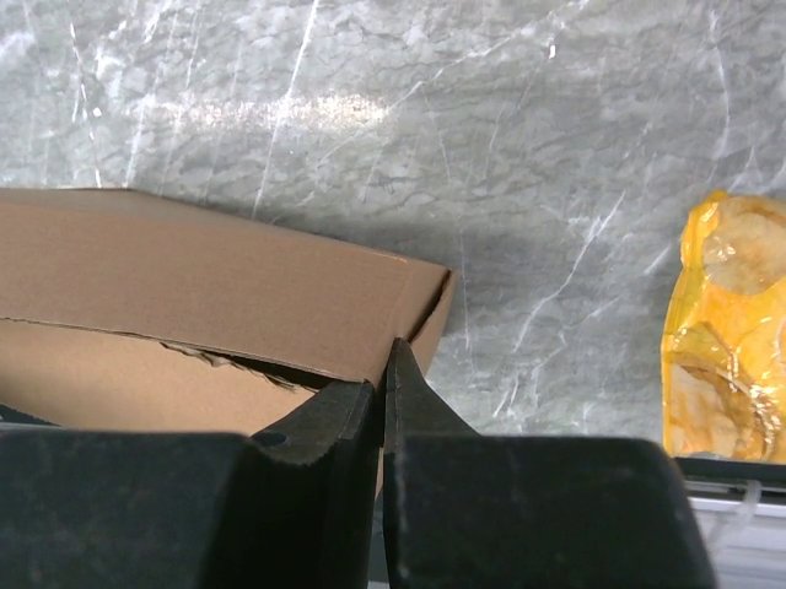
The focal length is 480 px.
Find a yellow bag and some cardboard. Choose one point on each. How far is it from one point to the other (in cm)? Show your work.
Yellow bag: at (725, 334), depth ≈ 29.3 cm
Cardboard: at (132, 288), depth ≈ 12.3 cm
Difference in the image plane ≈ 26.9 cm
Depth difference = 29.3 - 12.3 = 17.0 cm
Total distance = sqrt(difference in the image plane^2 + depth difference^2) = sqrt(26.9^2 + 17.0^2) = 31.8 cm
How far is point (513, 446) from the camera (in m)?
0.033
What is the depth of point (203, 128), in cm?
35.1
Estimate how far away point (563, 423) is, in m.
0.363
